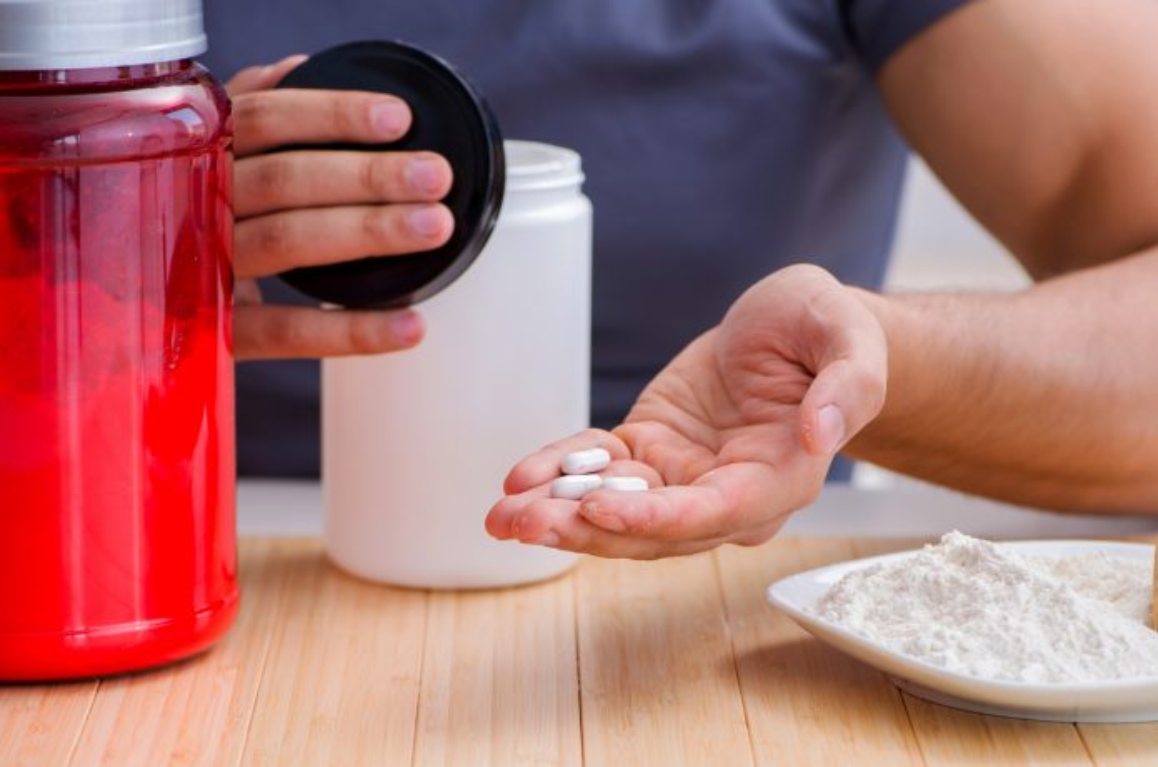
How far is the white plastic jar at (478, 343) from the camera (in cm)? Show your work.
Opposite edges: (509, 141), (509, 585)
Actual span: about 16.9 cm
Apparent span = 585 - 141 = 444 px
Focal length: about 3340 px
Depth = focal length * actual span / apparent span = 3340 * 16.9 / 444 = 127.1 cm
